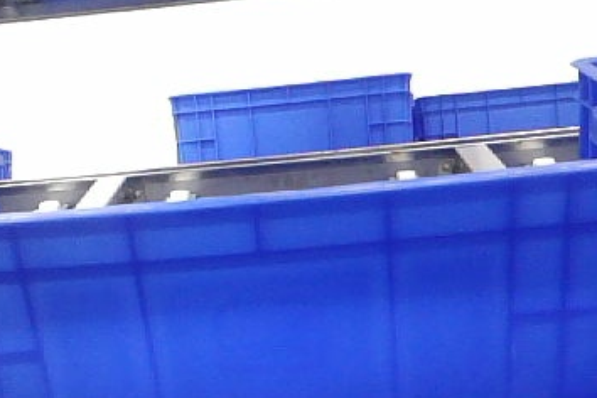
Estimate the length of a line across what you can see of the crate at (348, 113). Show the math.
Physical size ≈ 42.2 cm
Edges: (175, 130), (412, 107)
Size in the image = √((412 − 175)² + (130 − 107)²) = 238 px
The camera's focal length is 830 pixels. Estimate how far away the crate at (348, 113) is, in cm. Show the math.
Distance from the camera = focal length × physical size / size in the image = 830 × 42.2 / 238 = 147.2 cm
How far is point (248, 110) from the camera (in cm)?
148.3
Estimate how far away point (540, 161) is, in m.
1.081
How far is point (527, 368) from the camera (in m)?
0.471
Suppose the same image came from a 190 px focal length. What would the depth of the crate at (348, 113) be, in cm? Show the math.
Distance from the camera = focal length × physical size / size in the image = 190 × 42.2 / 238 = 33.7 cm
